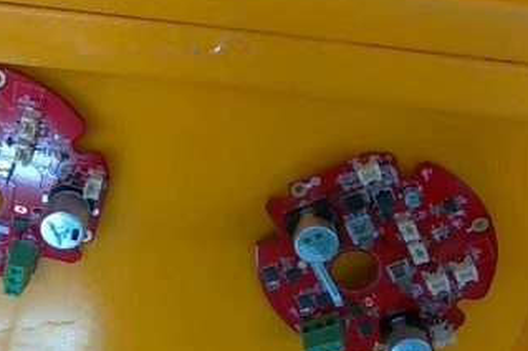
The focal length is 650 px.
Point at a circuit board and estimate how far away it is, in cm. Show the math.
Position in the image: (424, 244)
Opposite edges: (256, 268), (494, 239)
Size in pixels = √((494 - 256)² + (268 - 239)²) = 240 px
Actual size ≈ 9.1 cm
Distance = focal length × actual size / size in pixels = 650 × 9.1 / 240 = 24.6 cm
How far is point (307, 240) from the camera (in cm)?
23.5
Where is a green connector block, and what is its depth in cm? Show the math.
Position in the image: (20, 262)
Opposite edges: (13, 295), (26, 242)
Size in pixels = √((26 - 13)² + (295 - 242)²) = 55 px
Actual size ≈ 2.0 cm
Distance = focal length × actual size / size in pixels = 650 × 2.0 / 55 = 23.6 cm
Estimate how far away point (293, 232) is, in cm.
25.0
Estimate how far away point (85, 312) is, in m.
0.270
